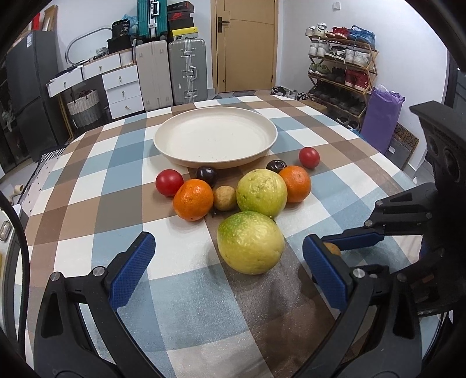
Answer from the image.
To bring the wide cream plate @ 220,137 over to the orange @ 193,200, does the robot need to move it down or up in the image?
=> Down.
In the image, going from the wicker basket @ 84,109 to the orange @ 193,200, is the direction up or down?
=> Down.
left or right: which way should the wicker basket @ 84,109 move to be centred horizontally in the shot?
=> Right.
In the wrist camera image, does the wide cream plate @ 220,137 need to be moved right or left to be at the wicker basket @ 84,109?
=> Left.
How should the red tomato @ 169,180 be displaced, using the camera's left/right, up/down and forward/back directions, so that it sits where the orange @ 193,200 is?
=> Right by 1.3 inches, down by 0.7 inches, back by 1.2 inches.
Does the width of the orange @ 193,200 exceed 0.5 inches? (Y/N)
=> Y.
Would carrying the red tomato @ 169,180 to the wide cream plate @ 220,137 move it farther from the camera or closer to the camera?
=> Farther.
